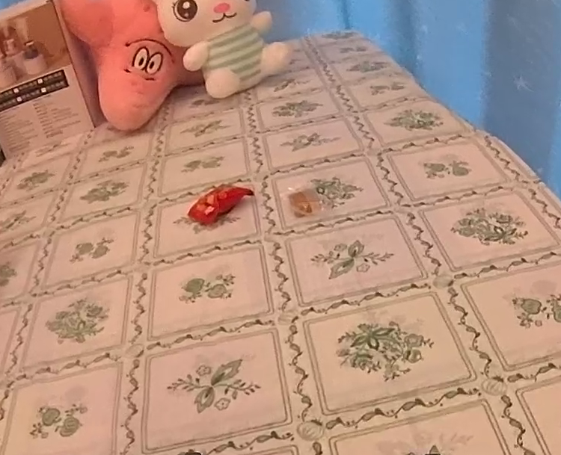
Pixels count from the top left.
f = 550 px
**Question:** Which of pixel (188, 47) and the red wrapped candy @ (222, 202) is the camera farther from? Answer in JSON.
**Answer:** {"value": "pixel (188, 47)"}

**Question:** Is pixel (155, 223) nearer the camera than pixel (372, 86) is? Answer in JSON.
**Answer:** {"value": true}

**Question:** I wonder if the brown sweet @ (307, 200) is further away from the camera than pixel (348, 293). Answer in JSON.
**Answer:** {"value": true}

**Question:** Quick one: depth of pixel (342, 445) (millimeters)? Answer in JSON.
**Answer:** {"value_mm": 260}

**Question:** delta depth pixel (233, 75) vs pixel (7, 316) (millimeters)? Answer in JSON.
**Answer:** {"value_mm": 227}

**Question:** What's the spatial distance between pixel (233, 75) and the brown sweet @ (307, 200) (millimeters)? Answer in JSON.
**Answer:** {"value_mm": 266}

